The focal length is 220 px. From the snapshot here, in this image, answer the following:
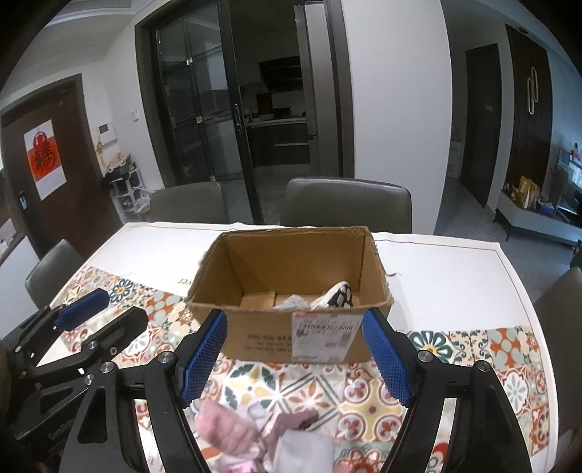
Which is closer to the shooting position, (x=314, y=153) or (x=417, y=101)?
(x=417, y=101)

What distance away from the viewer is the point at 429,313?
1.135ft

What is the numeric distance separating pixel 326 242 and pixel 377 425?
0.281 m

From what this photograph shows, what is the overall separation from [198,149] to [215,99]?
1.424ft

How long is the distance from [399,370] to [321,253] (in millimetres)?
281

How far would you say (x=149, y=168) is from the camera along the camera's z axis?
62.47 inches

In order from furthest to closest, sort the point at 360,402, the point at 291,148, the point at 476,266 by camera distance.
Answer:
the point at 291,148 > the point at 476,266 > the point at 360,402

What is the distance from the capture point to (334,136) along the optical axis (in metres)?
1.291

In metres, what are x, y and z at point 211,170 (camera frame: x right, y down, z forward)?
(-0.659, -0.633, 1.615)

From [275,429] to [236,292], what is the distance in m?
0.250

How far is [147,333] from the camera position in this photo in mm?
369

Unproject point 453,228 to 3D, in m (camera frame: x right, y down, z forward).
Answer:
(1.493, -0.210, 1.721)

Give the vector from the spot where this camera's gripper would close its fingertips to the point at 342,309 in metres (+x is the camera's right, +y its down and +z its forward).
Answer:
(0.045, 0.021, 0.080)

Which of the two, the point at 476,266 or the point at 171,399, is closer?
the point at 171,399

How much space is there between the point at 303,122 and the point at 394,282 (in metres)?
3.000

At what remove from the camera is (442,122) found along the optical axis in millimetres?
897

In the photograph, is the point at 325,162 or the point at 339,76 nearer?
the point at 339,76

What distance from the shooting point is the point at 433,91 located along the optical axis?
805 mm

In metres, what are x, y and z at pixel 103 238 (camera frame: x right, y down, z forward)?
(-1.802, -0.115, 1.546)

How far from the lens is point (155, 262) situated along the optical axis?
0.563 m

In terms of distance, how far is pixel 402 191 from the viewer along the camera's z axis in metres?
0.528

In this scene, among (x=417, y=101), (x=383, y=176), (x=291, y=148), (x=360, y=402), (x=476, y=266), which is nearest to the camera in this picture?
(x=360, y=402)

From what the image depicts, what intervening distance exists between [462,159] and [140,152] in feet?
13.158

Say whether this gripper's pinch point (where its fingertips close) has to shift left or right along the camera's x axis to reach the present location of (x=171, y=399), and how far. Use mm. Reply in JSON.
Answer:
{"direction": "left", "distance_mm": 39}

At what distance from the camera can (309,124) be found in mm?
1384

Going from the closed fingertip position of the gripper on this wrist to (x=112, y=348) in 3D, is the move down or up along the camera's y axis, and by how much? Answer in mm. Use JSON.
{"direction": "down", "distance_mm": 19}

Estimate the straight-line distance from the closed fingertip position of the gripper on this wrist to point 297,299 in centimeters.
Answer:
18.7
